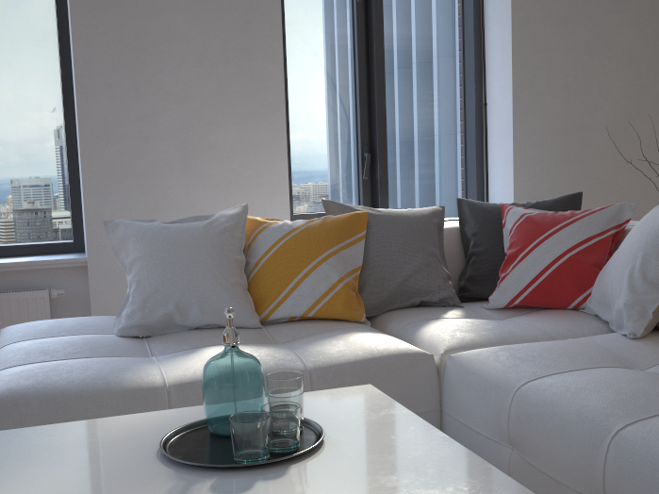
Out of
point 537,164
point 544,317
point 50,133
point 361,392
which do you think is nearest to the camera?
point 361,392

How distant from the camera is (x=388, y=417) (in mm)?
1815

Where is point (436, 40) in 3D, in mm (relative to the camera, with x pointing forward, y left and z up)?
(4963, -638, 1226)

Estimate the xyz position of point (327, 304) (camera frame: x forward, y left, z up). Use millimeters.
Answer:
(3013, 6, -206)

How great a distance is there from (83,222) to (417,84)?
206 cm

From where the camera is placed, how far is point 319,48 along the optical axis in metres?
4.75

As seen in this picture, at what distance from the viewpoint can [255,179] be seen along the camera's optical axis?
4.22m

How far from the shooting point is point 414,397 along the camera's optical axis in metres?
2.55

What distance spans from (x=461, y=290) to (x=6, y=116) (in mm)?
2480

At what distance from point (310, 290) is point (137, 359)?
0.71 meters

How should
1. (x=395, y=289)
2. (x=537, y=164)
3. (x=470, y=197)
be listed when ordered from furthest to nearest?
(x=470, y=197) > (x=537, y=164) > (x=395, y=289)

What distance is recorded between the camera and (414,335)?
2854 millimetres

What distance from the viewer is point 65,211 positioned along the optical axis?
4405 millimetres

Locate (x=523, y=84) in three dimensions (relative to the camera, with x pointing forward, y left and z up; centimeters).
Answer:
(464, -108, 91)

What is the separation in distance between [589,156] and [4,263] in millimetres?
3200

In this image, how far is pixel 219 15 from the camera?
4105 millimetres

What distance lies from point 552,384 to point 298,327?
3.56ft

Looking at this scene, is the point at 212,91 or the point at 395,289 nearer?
the point at 395,289

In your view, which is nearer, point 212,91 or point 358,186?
point 212,91

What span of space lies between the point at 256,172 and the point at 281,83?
47 centimetres

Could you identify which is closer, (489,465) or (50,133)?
(489,465)

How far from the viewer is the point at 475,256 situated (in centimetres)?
343

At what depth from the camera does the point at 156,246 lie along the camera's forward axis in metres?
3.01
